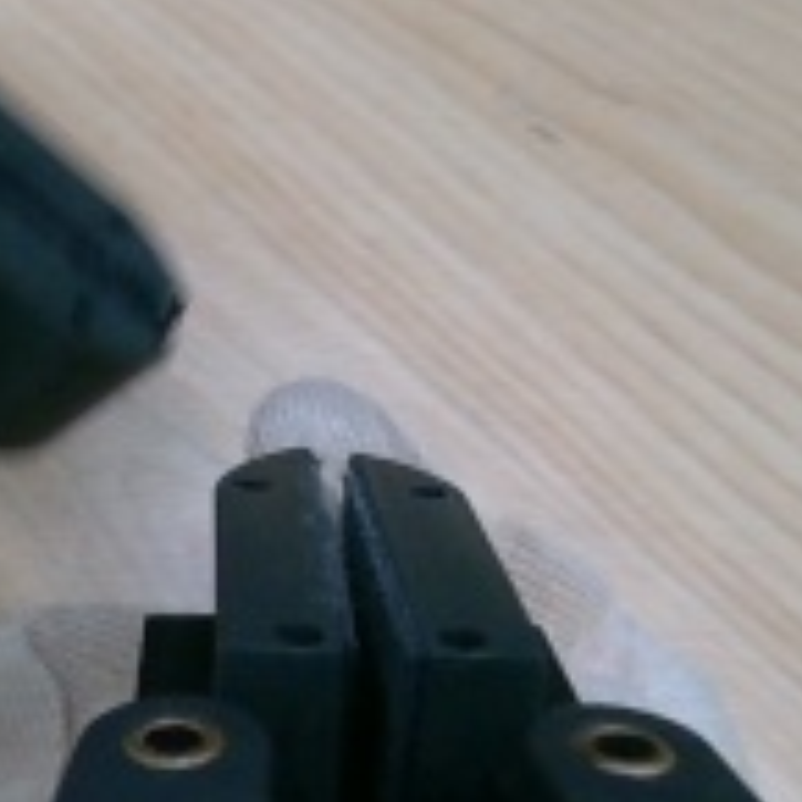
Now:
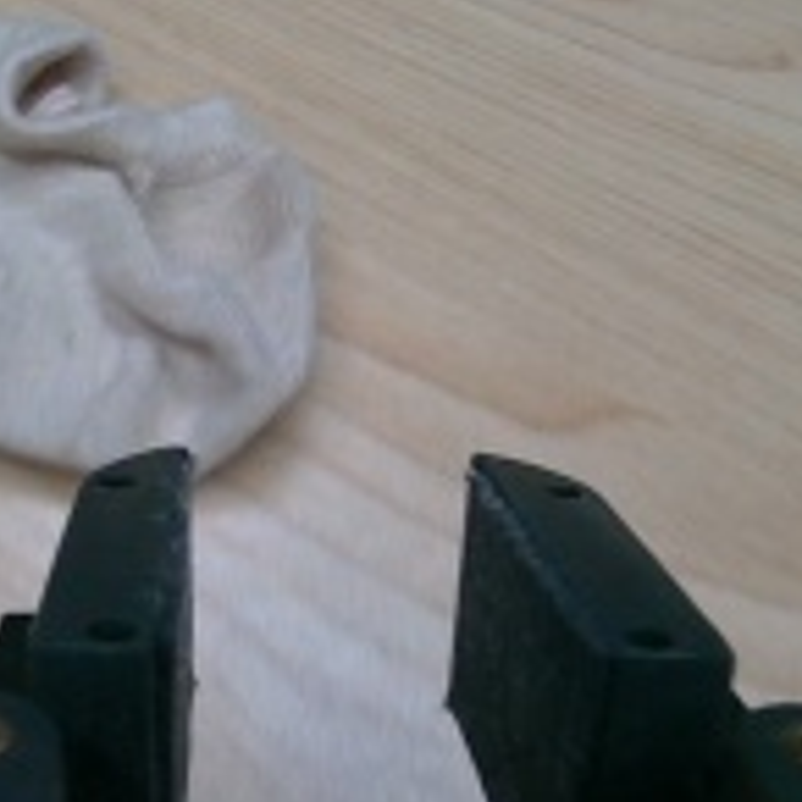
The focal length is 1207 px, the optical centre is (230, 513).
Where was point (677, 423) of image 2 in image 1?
out of view
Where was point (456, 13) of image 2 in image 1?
out of view
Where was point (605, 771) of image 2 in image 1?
on the gripper
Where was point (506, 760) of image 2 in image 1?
on the gripper
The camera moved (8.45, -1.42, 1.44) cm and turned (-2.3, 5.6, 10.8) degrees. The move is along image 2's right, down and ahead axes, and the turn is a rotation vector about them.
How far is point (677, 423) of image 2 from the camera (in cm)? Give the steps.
Match in image 1: out of view, so can't triangulate
Estimated depth ≈ 17.2 cm
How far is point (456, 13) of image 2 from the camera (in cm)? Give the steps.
Match in image 1: out of view, so can't triangulate
Estimated depth ≈ 22.8 cm
